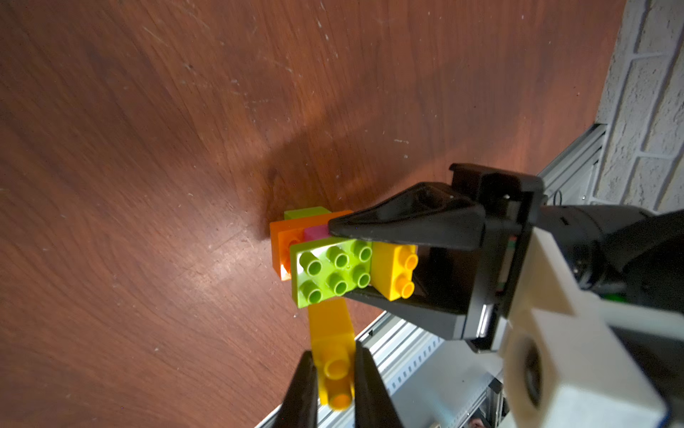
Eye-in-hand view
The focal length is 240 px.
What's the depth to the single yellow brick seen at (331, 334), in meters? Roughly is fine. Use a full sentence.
From the lens, the single yellow brick seen at (331, 334) is about 0.08 meters away.
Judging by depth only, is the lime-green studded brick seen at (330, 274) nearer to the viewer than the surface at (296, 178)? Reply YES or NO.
YES
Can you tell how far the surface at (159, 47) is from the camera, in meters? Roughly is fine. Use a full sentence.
In this image, the depth of the surface at (159, 47) is roughly 0.12 meters.
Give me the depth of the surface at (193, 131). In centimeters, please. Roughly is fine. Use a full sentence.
The camera sees the surface at (193, 131) at a depth of 14 centimeters.
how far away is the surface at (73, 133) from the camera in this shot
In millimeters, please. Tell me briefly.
The surface at (73, 133) is at a depth of 116 millimeters.
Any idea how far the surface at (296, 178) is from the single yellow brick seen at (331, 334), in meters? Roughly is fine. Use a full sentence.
Measured in 3D, the distance from the surface at (296, 178) to the single yellow brick seen at (331, 334) is 0.12 meters.
